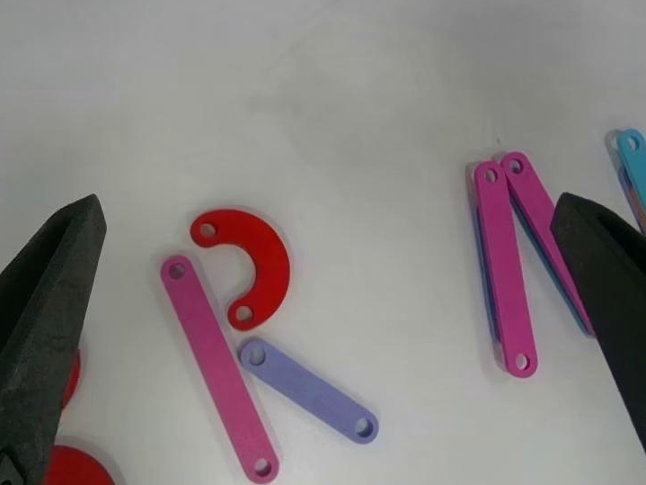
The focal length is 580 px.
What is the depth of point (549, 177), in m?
0.376
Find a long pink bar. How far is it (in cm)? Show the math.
Location: (494, 211)
Opposite edges: (485, 162), (522, 377)
Size in pixels = sqrt((522 - 485)^2 + (377 - 162)^2) = 218 px
Actual size: about 13.0 cm
Distance from the camera = focal length * actual size / size in pixels = 580 * 13.0 / 218 = 34.6 cm
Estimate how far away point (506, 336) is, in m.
0.339
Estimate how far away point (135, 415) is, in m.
0.301
